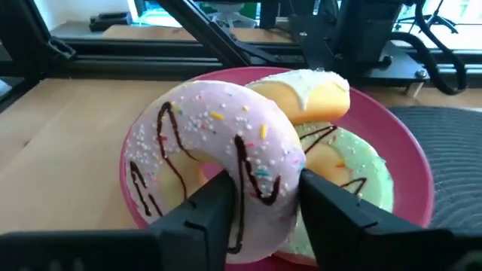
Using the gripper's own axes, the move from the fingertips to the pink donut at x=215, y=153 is 2.2 cm left, 1.7 cm up and 1.1 cm back.
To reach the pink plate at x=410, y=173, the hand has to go right.
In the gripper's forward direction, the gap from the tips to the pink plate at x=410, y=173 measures 4.2 cm.
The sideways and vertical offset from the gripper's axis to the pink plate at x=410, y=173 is 9.6 cm right and 2.1 cm down.
